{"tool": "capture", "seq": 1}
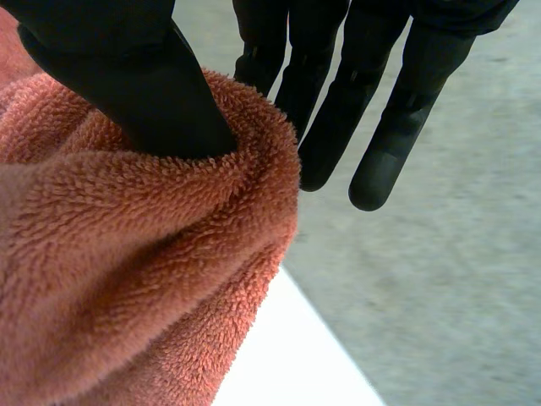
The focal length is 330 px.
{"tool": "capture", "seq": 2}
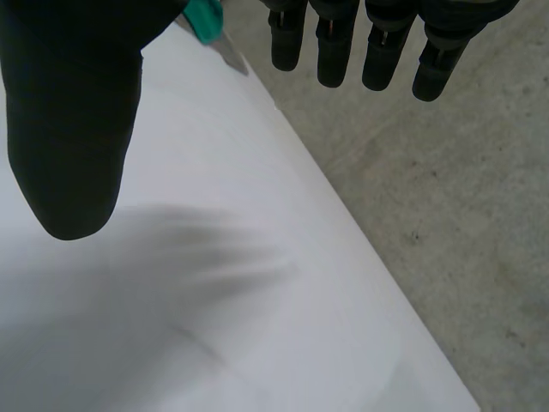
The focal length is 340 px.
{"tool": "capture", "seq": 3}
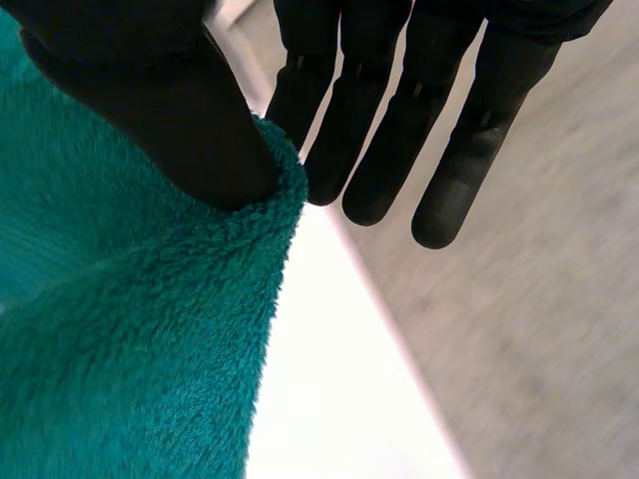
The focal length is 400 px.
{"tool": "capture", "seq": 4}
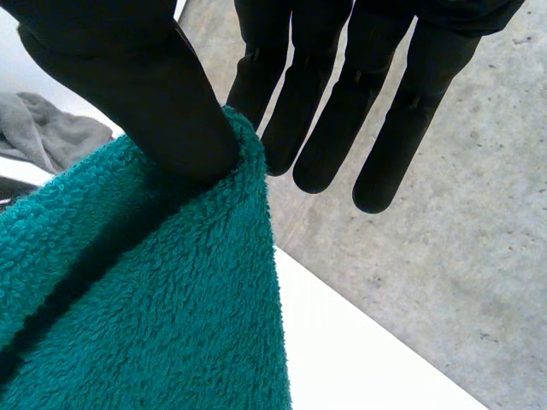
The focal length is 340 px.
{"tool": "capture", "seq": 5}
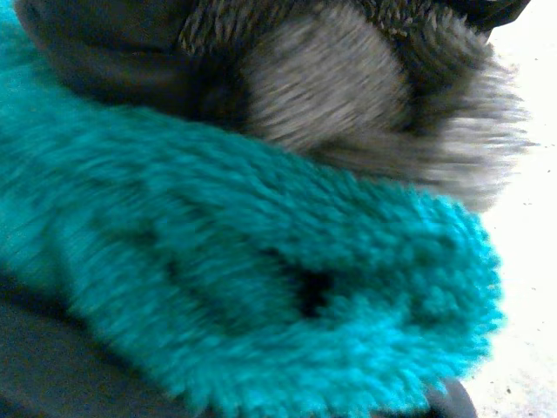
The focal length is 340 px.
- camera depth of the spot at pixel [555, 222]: 47.3 cm
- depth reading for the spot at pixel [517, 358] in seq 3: 61.7 cm
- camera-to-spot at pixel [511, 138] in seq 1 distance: 59.3 cm
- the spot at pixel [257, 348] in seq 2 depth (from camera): 22.8 cm
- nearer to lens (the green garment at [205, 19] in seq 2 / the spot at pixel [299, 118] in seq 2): The green garment at [205, 19] in seq 2
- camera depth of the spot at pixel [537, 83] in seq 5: 48.2 cm
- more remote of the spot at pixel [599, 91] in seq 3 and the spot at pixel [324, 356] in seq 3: The spot at pixel [599, 91] in seq 3
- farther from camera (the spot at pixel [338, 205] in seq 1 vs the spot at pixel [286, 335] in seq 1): The spot at pixel [338, 205] in seq 1
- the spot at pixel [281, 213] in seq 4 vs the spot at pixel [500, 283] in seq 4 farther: The spot at pixel [281, 213] in seq 4
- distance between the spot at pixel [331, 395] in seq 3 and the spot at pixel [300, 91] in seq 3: 36.5 cm
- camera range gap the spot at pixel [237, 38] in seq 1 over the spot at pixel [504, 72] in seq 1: 16.4 cm
